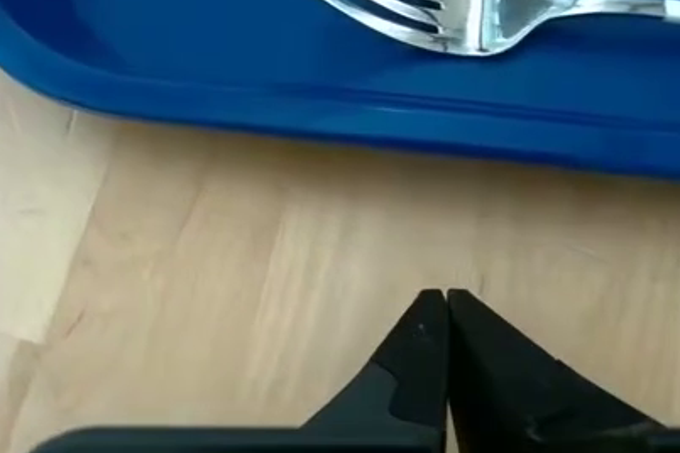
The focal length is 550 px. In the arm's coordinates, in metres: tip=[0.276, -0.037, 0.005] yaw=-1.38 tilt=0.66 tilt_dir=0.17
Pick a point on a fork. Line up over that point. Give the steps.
Fork: pixel (471, 9)
Going straight down, the gripper lands at: (434, 332)
Gap right in the picture ≈ 0.010 m
Gap up in the picture ≈ 0.079 m
Picture right, in the arm's axes = (cos(yaw), sin(yaw)) = (cos(-1.38), sin(-1.38)) = (0.190, -0.982)
Picture up, in the arm's axes = (-sin(yaw), cos(yaw)) = (0.982, 0.190)
Move = gap right × picture right + gap up × picture up = 0.010 × (0.190, -0.982) + 0.079 × (0.982, 0.190) = (0.079, 0.005) m
Target = tip + move = (0.276, -0.037) + (0.079, 0.005) = (0.355, -0.032) m
Distance to move = √(0.079² + 0.005²) = 0.079 m
Lined up before the move (within 0.02 m)? 0.079 ≥ 0.02, so no
